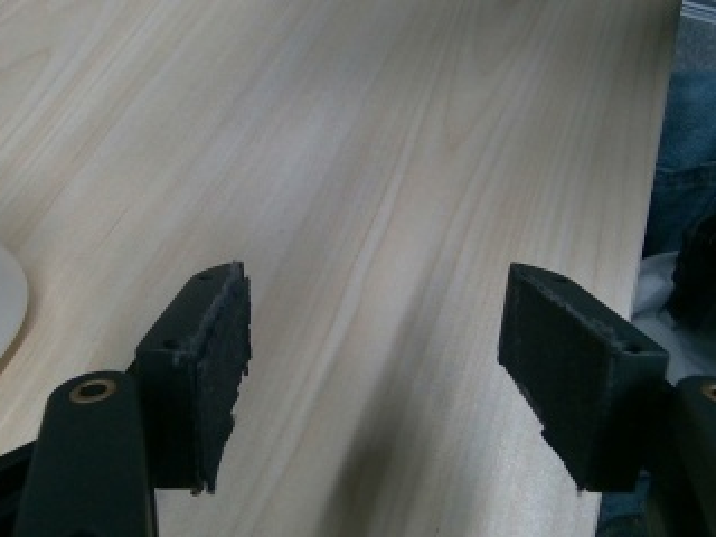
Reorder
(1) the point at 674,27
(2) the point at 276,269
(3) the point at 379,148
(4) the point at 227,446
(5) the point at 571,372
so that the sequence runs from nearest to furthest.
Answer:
(5) the point at 571,372 → (4) the point at 227,446 → (2) the point at 276,269 → (3) the point at 379,148 → (1) the point at 674,27

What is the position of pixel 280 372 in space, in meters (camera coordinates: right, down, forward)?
(-0.023, 0.031, 0.142)

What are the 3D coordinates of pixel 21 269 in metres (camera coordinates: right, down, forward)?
(-0.103, 0.000, 0.143)

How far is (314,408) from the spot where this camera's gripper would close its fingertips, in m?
0.044

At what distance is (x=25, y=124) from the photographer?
0.175m

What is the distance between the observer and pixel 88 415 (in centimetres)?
5.9

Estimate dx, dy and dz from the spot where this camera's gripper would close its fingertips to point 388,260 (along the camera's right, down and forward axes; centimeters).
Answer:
(0.6, -1.0, 4.4)

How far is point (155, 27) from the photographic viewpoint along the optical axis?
198 millimetres

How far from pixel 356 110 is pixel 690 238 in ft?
0.622

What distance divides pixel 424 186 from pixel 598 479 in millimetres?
114

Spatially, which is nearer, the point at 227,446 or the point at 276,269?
the point at 227,446

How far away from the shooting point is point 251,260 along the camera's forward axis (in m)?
0.156

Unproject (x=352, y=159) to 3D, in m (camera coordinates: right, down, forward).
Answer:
(-0.002, -0.039, 0.174)

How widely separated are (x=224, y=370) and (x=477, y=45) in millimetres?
174

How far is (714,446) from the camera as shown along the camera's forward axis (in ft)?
0.189

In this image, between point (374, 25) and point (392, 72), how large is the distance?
0.027 m

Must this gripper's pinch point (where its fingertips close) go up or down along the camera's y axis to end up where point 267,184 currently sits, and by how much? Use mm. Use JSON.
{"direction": "up", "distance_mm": 37}

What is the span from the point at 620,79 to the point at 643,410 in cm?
16.8

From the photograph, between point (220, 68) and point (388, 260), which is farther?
point (220, 68)

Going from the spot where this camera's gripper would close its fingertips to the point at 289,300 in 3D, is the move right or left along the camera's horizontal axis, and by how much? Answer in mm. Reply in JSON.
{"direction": "left", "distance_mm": 25}

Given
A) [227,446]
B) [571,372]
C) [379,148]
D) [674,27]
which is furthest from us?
[674,27]

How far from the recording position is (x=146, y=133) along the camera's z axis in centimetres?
17.5

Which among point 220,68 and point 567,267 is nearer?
point 567,267

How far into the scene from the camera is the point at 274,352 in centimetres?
14.4

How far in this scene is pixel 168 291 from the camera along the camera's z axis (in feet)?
0.493

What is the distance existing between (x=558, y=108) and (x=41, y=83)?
0.658 feet

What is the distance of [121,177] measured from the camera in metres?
0.167
